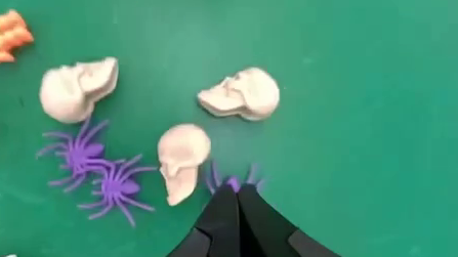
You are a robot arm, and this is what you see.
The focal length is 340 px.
> If you cut the photo in half but wanted to keep the purple spider at (118, 187), which half would you keep, right or left?
Left
> If the picture loses rows of pixels from its bottom, does the purple spider at (118, 187) outlast the beige skull at (184, 142)?
No
